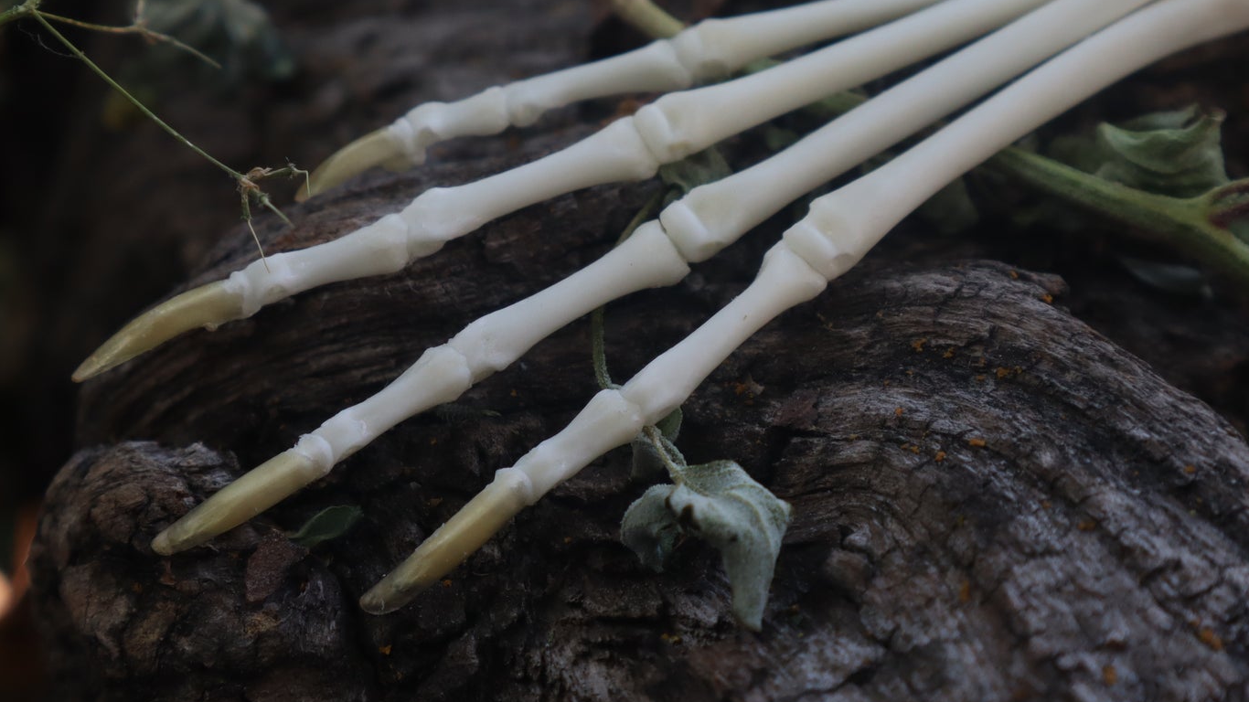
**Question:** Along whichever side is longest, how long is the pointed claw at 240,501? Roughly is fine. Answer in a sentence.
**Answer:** End to end, the pointed claw at 240,501 spans about 19 mm.

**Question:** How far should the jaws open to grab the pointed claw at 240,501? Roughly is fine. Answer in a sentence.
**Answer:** The real width of the pointed claw at 240,501 is roughly 4 mm.

